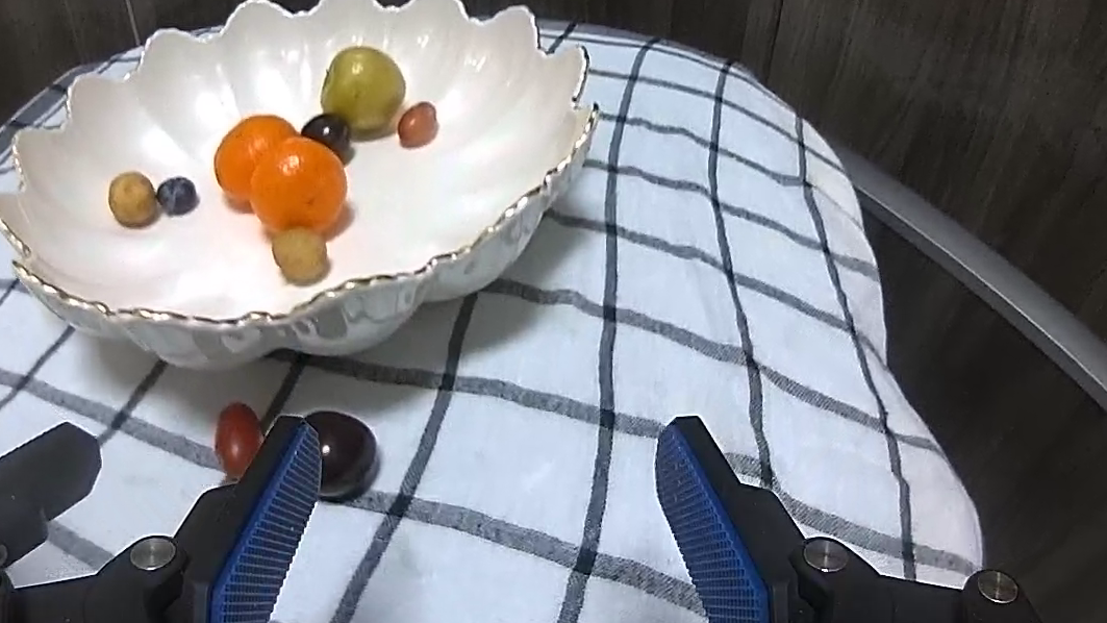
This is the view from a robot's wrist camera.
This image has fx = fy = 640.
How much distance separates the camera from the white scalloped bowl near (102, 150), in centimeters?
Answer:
I'd estimate 30.9cm.
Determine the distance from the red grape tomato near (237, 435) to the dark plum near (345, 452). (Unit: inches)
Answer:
They're about 1.7in apart.
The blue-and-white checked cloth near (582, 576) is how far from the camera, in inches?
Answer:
6.8in or so.
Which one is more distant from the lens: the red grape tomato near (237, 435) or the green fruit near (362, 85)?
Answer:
The green fruit is further.
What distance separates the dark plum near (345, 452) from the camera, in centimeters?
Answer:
Estimated at 18.9cm.
